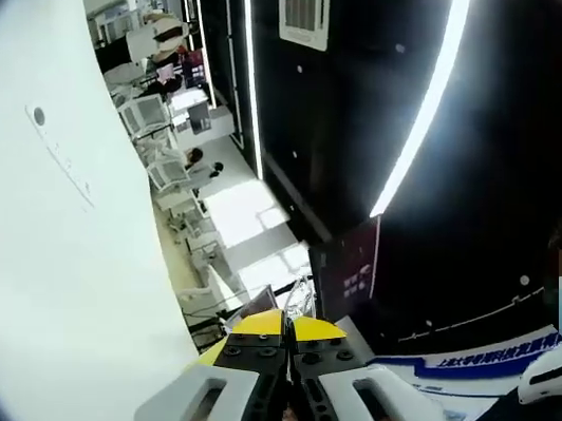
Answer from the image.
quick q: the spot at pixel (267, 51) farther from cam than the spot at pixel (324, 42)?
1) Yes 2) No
1) Yes
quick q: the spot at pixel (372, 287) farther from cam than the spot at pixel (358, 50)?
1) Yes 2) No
2) No
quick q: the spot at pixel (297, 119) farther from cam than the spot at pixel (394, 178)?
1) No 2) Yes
2) Yes
